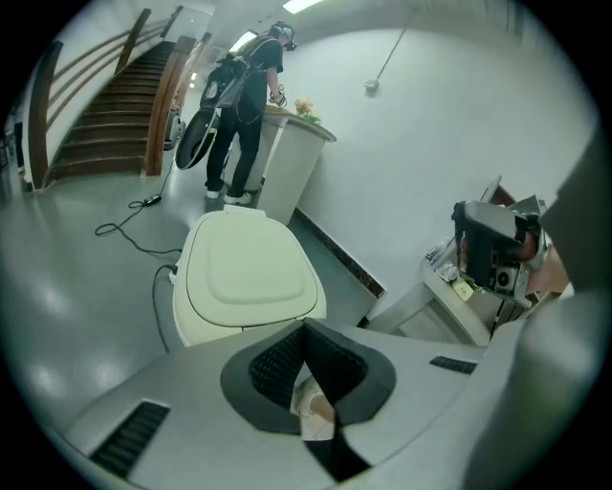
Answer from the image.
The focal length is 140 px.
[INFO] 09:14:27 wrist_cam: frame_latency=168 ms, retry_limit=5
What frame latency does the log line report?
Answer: The log line reports a frame latency of 168 ms.
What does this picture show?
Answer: A fisheye view of an indoor space shows a pale toilet-style lid, a person in dark clothes with a backpack standing at a counter, and a brown staircase.
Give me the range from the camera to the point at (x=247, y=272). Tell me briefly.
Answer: 20 centimeters or so.
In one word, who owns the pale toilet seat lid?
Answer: Unknown
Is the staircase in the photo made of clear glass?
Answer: No, the staircase looks brown and wooden.
